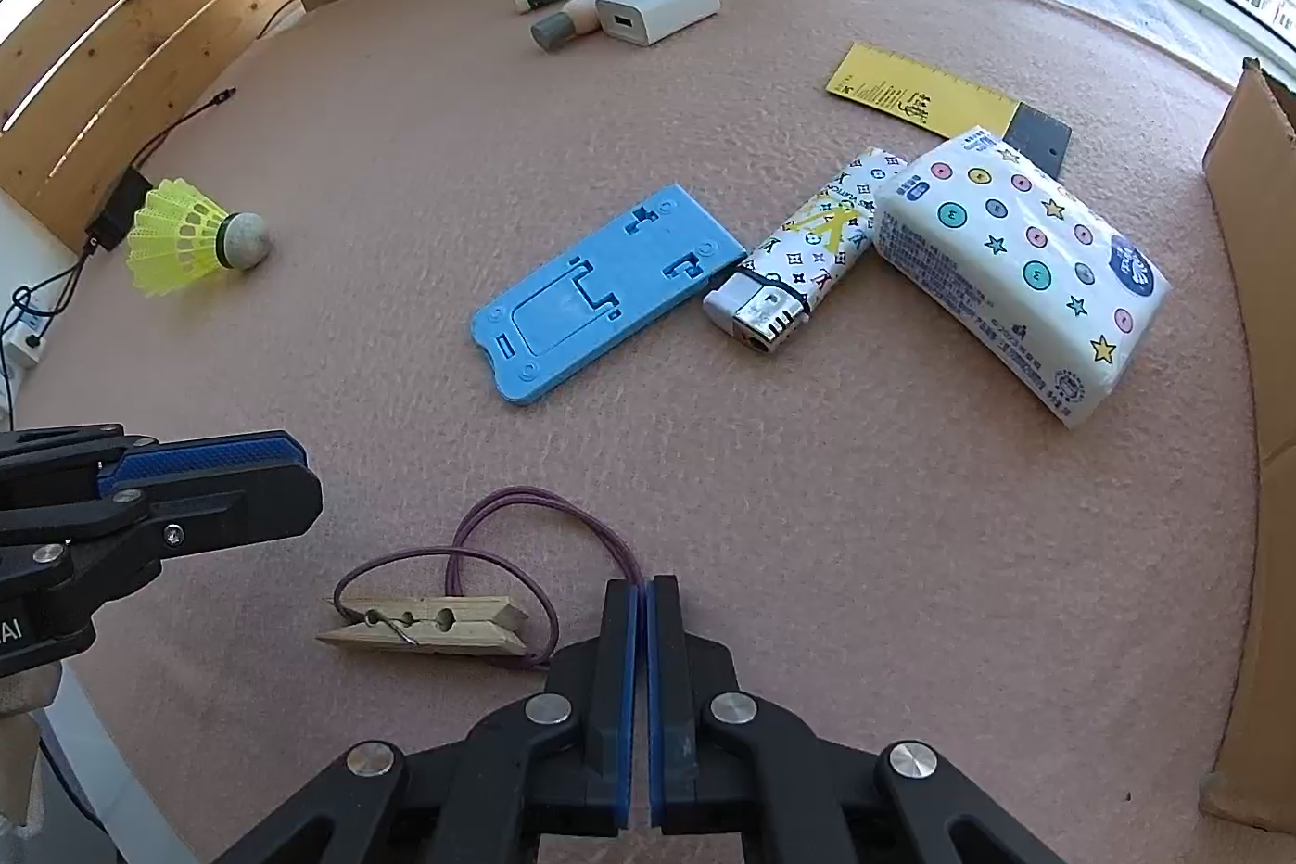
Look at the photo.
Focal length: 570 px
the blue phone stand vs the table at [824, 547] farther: The blue phone stand.
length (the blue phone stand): 0.08 meters.
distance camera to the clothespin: 0.12 meters.
